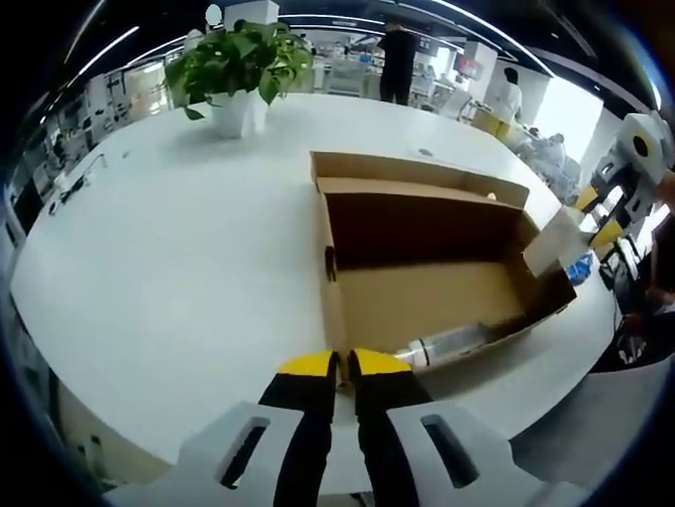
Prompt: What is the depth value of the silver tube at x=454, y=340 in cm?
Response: 17.8

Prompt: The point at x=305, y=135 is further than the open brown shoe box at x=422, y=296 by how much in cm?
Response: 24.5

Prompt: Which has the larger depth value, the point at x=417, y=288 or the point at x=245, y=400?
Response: point at x=417, y=288

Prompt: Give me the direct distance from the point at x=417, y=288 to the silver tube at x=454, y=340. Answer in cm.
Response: 7.8

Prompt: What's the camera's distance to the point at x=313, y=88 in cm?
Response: 244.7

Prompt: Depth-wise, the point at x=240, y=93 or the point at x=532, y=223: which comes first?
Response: point at x=532, y=223

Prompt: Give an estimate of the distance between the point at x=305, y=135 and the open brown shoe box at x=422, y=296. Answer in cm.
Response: 44.9

